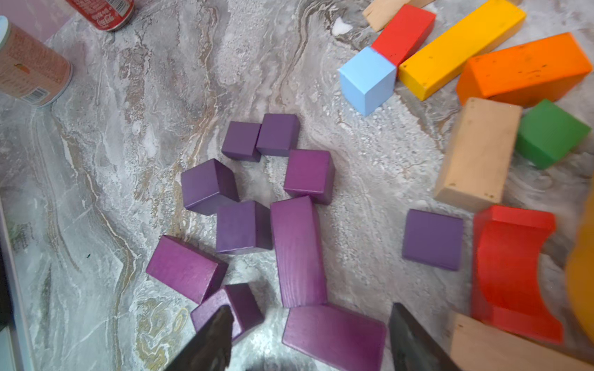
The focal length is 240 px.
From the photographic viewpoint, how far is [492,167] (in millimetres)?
129

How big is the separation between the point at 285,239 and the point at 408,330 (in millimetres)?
96

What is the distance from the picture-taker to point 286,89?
223mm

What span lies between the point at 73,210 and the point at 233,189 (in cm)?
18.6

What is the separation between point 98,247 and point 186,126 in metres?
0.133

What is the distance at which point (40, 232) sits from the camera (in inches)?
10.10

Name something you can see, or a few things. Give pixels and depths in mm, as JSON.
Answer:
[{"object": "flat purple brick", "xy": [333, 340], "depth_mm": 142}]

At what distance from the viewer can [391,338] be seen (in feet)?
0.276

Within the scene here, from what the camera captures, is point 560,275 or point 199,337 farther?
point 560,275

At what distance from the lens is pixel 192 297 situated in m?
0.174

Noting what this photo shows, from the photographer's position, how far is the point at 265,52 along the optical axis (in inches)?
9.65

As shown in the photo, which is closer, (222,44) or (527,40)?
(527,40)

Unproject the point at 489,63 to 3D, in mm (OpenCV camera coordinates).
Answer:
(125, -74, 147)

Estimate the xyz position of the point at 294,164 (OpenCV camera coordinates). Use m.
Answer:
(-0.002, -0.014, 0.166)

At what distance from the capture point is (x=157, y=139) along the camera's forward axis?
0.250 metres

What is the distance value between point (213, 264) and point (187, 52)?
0.232 meters

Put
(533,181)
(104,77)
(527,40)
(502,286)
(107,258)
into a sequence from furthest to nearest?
(104,77) → (107,258) → (527,40) → (533,181) → (502,286)

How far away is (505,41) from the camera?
0.576ft
